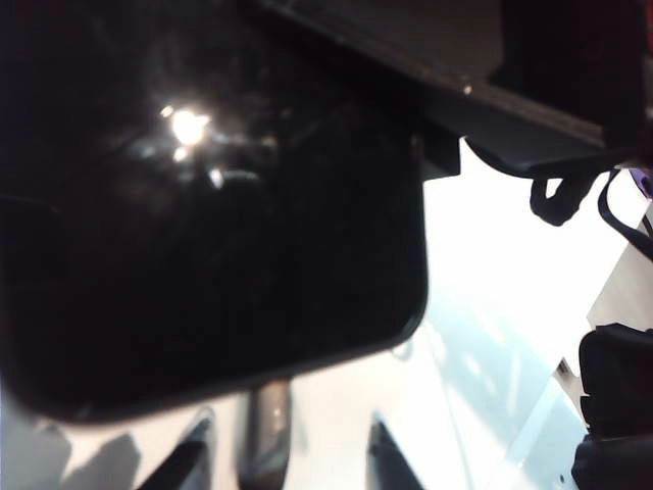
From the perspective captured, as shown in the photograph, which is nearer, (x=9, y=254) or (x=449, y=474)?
(x=9, y=254)

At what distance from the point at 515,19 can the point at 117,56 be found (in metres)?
0.094

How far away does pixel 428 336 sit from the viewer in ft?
0.944

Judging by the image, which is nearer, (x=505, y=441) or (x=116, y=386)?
(x=116, y=386)

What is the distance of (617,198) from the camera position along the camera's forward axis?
1.945 ft

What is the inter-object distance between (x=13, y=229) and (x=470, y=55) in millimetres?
95

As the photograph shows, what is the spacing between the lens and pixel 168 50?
7.1cm

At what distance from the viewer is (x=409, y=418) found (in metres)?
0.251

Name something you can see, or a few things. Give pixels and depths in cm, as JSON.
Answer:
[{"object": "phone", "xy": [205, 204], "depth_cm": 7.5}]

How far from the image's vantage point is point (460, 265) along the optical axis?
34.7 centimetres

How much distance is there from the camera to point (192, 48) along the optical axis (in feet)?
0.240

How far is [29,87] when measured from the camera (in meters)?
0.061

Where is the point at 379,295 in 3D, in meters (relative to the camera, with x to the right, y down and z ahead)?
(0.009, 0.010, 0.094)

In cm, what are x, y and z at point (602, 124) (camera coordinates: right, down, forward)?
(6.2, -2.8, 10.8)

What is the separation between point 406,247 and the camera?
9.8 cm

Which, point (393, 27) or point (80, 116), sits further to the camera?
point (393, 27)
